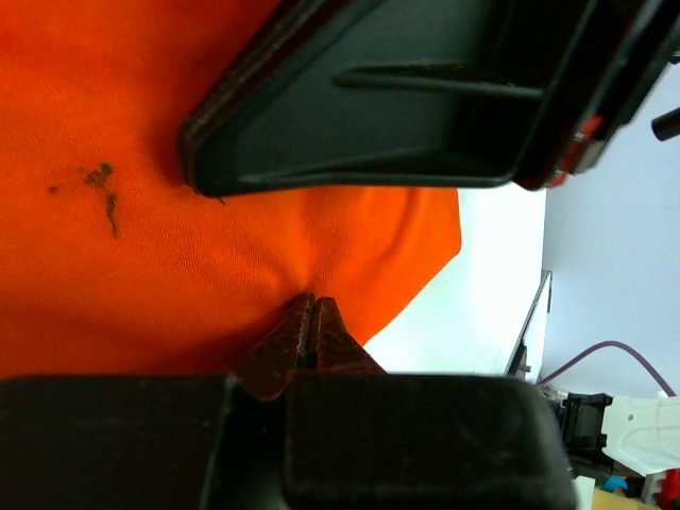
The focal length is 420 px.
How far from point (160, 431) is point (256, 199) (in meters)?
0.088

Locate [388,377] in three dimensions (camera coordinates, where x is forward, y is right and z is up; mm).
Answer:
(34, 5, -10)

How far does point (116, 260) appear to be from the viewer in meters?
0.087

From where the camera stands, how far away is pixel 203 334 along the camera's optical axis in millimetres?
112

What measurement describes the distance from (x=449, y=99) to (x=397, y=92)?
0.055ft

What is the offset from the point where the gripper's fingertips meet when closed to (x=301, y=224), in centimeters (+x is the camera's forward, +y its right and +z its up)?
(-1.8, -0.4, 2.7)

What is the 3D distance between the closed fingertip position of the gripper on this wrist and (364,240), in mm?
31

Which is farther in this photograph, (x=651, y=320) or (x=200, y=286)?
(x=651, y=320)

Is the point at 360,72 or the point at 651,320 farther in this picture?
the point at 651,320

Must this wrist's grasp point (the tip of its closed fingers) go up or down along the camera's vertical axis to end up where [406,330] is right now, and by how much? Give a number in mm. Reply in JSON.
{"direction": "down", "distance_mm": 27}

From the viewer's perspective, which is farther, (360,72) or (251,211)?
(251,211)

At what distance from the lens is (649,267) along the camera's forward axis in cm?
62.9

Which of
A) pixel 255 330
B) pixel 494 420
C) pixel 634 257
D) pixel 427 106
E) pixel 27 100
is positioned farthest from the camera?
pixel 634 257

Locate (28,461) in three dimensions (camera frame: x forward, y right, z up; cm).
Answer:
(3.0, -2.2, -1.5)

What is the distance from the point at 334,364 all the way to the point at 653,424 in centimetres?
44.8

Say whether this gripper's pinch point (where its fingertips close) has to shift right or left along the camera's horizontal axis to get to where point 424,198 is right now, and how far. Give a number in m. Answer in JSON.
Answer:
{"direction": "right", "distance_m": 0.046}

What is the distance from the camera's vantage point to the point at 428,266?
0.664 feet

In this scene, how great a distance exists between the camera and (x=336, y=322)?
11.5 cm

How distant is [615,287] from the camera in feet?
2.215

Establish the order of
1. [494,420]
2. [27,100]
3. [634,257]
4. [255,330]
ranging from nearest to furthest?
[494,420] < [27,100] < [255,330] < [634,257]

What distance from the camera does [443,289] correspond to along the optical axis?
0.299m

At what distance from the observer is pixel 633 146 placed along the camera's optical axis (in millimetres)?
557

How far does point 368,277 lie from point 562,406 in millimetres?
478

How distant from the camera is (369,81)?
0.085 m

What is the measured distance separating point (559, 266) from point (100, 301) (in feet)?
2.489

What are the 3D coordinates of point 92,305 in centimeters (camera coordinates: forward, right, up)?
(8.6, -5.0, -1.0)
